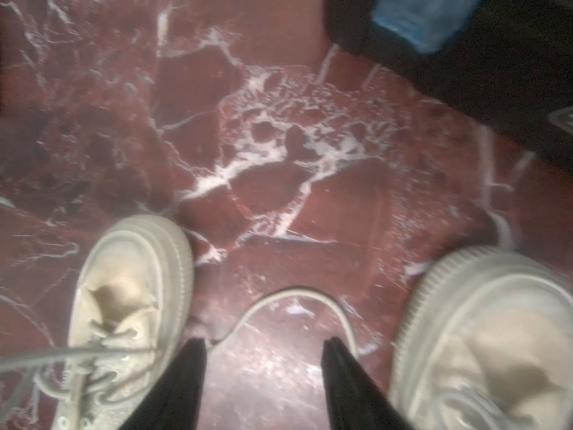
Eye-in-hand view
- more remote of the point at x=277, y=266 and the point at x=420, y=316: The point at x=277, y=266
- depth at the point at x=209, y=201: 23.3 centimetres
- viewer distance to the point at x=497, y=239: 21.7 centimetres
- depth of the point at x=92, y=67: 24.6 centimetres
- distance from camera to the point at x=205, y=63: 23.7 centimetres
